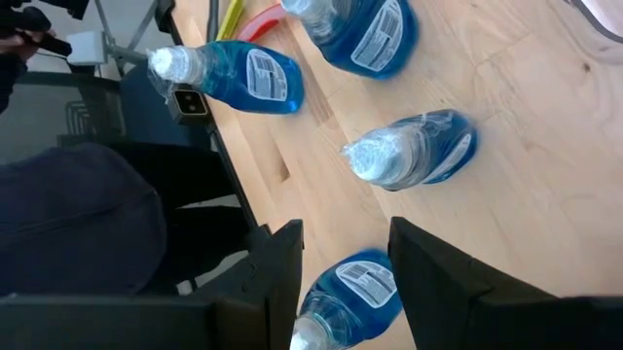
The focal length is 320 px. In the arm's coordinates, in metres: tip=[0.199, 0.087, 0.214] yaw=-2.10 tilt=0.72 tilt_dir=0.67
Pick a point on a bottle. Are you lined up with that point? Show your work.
Bottle: pixel (414, 147)
Spot straight below the gripper: (483, 177)
Offset right in the image ≈ -0.006 m
Offset up in the image ≈ 0.028 m
Image right, in the arm's axes = (cos(yaw), sin(yaw)) = (cos(-2.10), sin(-2.10)) = (-0.505, -0.863)
Image up, in the arm's axes = (-sin(yaw), cos(yaw)) = (0.863, -0.505)
Move = offset right * image right + offset up * image up = -0.006 * (-0.505, -0.863) + 0.028 * (0.863, -0.505) = (0.027, -0.009) m
Target = tip + move = (0.199, 0.087) + (0.027, -0.009) = (0.226, 0.078) m
Distance to move = sqrt(0.027^2 + (-0.009)^2) = 0.028 m
Lined up (within 0.02 m)? 0.028 >= 0.02, so no
